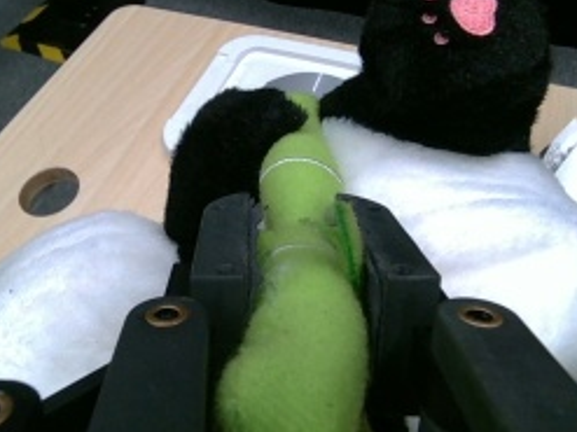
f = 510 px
Query: State how much farther from the camera point (15, 110) is than point (183, 47). No need to be exact.
Result: Approx. 87 cm
Query: Compared with point (213, 52), is point (449, 370) farther from the camera? Yes or no?
Result: No
Query: Depth estimate for point (150, 50), please. No need to be exact.
Result: Approx. 49 cm
